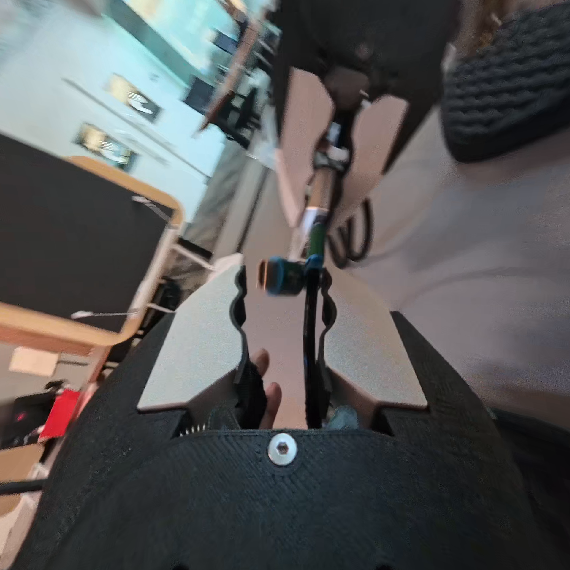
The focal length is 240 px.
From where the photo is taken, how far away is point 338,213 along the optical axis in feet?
0.574

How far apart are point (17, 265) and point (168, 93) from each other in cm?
581.4

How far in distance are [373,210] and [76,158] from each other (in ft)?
1.875

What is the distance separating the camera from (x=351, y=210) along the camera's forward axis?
6.90 inches

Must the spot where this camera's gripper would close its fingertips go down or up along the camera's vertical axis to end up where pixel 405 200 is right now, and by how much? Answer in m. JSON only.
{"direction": "up", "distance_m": 0.093}

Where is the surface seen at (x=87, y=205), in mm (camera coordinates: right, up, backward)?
(-384, 155, -466)

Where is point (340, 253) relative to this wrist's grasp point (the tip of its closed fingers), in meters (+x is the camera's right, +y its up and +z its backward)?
(0.079, 0.034, -0.195)

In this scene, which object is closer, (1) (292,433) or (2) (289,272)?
(1) (292,433)

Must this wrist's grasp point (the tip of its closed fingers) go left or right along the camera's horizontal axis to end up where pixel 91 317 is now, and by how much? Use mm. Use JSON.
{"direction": "left", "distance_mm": 356}

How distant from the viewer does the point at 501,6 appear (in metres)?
0.159

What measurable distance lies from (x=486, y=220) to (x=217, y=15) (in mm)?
6210

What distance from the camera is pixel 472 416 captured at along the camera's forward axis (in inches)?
2.30

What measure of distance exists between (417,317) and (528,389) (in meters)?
0.087

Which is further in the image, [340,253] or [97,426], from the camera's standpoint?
[340,253]

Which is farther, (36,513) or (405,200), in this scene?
(405,200)

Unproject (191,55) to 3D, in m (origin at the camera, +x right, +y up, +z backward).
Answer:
(-1.702, 4.160, -4.333)

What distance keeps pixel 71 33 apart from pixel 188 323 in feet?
20.511

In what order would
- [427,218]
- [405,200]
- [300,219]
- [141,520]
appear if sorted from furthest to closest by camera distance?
[405,200] > [427,218] > [300,219] > [141,520]

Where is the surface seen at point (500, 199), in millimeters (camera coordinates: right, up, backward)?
(194, 77, -216)

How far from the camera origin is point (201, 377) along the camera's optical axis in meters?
0.068

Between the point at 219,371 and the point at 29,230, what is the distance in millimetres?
572

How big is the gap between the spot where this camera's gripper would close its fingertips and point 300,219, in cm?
5.6

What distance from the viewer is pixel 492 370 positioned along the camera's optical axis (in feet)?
0.578

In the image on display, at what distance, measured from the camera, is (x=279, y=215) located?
1.715 feet

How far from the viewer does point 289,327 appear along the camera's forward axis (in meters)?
0.361

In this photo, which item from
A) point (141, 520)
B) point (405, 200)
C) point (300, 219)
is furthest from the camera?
point (405, 200)

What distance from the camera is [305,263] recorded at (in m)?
0.140
